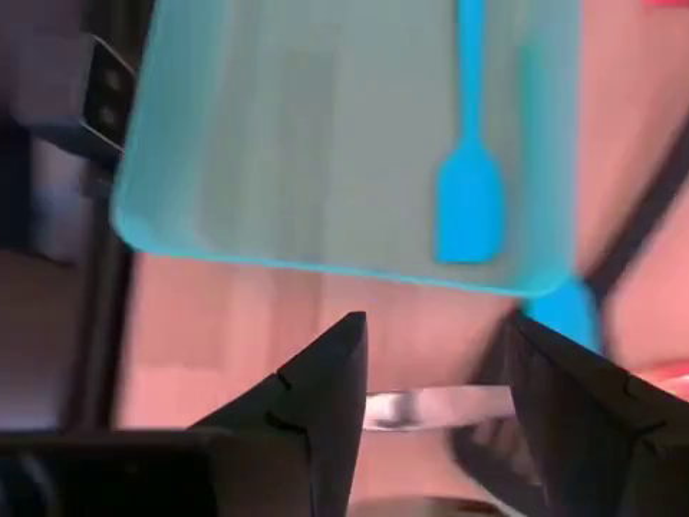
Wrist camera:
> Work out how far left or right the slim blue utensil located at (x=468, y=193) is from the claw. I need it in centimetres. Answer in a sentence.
Relative to the jaws, the side-to-side position of the slim blue utensil located at (x=468, y=193) is 2.7 centimeters right.
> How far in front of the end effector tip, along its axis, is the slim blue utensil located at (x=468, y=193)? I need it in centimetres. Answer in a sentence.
Depth-wise, along the approach, the slim blue utensil located at (x=468, y=193) lies in front of the fingers by 16.0 centimeters.
